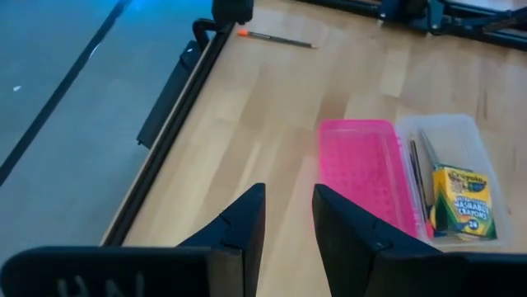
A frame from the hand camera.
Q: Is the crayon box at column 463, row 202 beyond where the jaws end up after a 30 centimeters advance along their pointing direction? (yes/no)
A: No
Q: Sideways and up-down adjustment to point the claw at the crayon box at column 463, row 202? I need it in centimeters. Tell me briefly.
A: 28.5 centimeters to the right and 15.2 centimeters down, then it's aligned.
